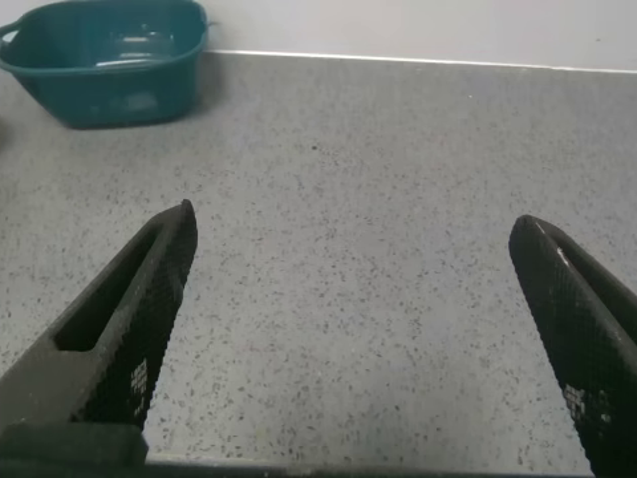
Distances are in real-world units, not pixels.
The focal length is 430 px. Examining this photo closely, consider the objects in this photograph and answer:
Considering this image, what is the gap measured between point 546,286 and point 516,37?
600mm

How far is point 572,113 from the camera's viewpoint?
524 millimetres

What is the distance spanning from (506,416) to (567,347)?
0.200m

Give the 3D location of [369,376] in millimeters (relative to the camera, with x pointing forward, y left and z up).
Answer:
(276, -33, -88)

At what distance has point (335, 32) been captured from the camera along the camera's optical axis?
0.589 m

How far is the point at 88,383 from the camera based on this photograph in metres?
0.065

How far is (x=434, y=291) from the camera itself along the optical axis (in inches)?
12.87

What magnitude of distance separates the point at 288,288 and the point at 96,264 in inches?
6.04

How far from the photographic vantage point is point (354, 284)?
32.9 centimetres

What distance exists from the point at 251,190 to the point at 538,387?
0.280 m

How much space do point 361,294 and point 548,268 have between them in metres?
0.228

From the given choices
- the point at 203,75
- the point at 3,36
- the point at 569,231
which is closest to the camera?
the point at 569,231

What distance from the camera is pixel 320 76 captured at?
0.574 metres

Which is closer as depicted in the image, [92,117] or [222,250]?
[222,250]

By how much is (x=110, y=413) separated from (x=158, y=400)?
0.212 meters

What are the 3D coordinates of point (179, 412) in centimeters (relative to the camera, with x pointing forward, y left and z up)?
(25.5, 8.3, -10.4)

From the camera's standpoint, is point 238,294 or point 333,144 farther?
point 333,144

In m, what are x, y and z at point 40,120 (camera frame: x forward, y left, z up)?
(0.484, 0.315, 0.134)

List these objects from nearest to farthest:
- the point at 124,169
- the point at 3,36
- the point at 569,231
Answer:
the point at 569,231 < the point at 124,169 < the point at 3,36

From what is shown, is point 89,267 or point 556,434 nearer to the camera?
point 556,434

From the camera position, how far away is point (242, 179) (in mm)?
416

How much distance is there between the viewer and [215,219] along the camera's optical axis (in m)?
0.376

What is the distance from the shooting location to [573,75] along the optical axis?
1.962 ft
